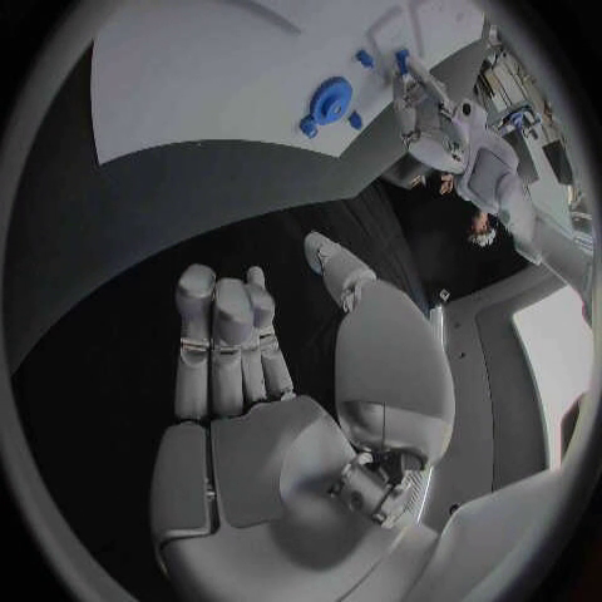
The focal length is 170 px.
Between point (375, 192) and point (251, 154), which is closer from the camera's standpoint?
point (251, 154)

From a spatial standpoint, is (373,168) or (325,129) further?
(373,168)

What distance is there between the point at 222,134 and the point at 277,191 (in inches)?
7.77

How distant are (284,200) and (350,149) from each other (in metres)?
0.184

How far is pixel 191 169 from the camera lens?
15.0 centimetres

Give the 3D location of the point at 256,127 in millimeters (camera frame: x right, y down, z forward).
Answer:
(-46, -159, 152)

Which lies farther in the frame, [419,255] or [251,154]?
[419,255]

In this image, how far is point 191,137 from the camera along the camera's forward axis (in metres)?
0.115

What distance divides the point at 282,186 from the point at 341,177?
0.750ft

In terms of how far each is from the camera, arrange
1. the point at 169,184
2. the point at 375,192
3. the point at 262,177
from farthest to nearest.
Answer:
1. the point at 375,192
2. the point at 262,177
3. the point at 169,184

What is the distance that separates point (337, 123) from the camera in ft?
0.690

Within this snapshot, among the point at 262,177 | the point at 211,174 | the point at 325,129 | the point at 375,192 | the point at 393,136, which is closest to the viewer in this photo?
the point at 211,174

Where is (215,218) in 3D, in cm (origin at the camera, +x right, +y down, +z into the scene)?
(-14.6, -11.7, 27.0)

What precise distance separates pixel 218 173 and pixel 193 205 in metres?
0.055

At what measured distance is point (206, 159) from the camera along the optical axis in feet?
0.502

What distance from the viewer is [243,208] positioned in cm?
30.5

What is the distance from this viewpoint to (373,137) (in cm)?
30.1

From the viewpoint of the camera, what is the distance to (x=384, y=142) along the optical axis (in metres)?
0.345

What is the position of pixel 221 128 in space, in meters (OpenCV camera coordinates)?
(-0.076, -0.140, 0.128)

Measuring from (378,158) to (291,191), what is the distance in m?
0.327

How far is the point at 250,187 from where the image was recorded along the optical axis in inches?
10.16

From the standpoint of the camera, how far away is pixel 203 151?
0.461ft

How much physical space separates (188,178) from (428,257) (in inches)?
131.82
